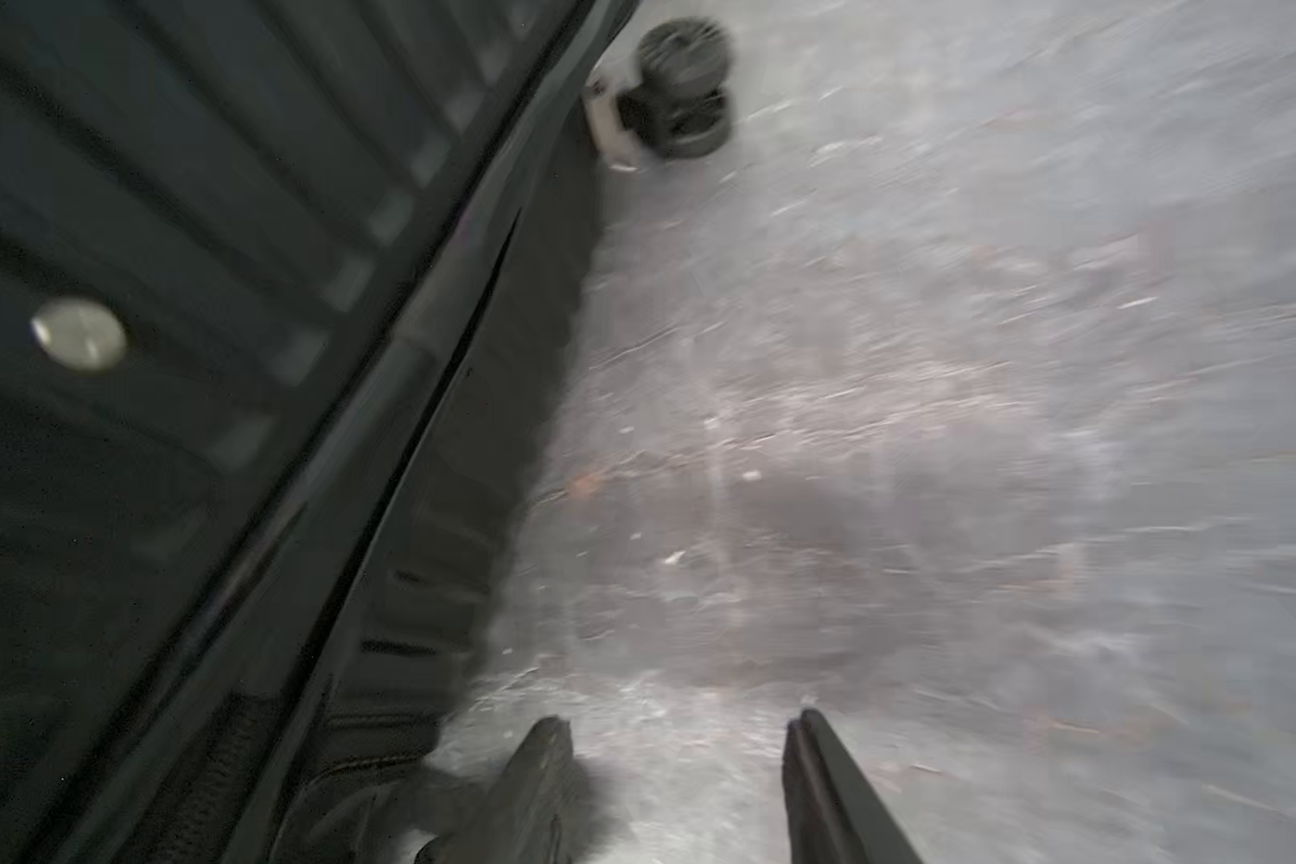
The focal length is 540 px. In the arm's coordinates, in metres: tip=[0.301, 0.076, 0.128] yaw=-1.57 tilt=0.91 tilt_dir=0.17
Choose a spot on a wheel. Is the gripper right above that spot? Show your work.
Wheel: at (683, 52)
Where the gripper would land: (748, 739)
Gap right in the picture ≈ -0.018 m
Gap up in the picture ≈ 0.313 m
Picture right, in the arm's axes = (cos(yaw), sin(yaw)) = (cos(-1.57), sin(-1.57)) = (0.001, -1.000)
Picture up, in the arm's axes = (-sin(yaw), cos(yaw)) = (1.000, 0.001)
Move = gap right × picture right + gap up × picture up = -0.018 × (0.001, -1.000) + 0.313 × (1.000, 0.001) = (0.313, 0.018) m
Target = tip + move = (0.301, 0.076) + (0.313, 0.018) = (0.614, 0.094) m
Length of the move = √(0.313² + 0.018²) = 0.314 m
Lined up (within 0.02 m)? 0.314 ≥ 0.02, so no
